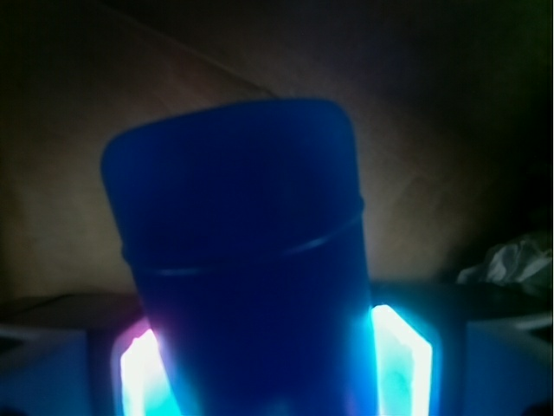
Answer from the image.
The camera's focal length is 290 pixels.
The camera is separated from the surface at 148,58 by 0.067 m.
Measured point to point, the surface at 84,48 and the surface at 85,22 are 0.006 m apart.
The segment joining the surface at 57,107 and the surface at 38,85 has a length of 0.008 m.
In this image, the depth of the surface at 57,107 is roughly 0.069 m.
Going straight from the surface at 130,29 to the surface at 148,58 covers 0.008 m.
The scene depth at the surface at 85,22 is 0.064 m.
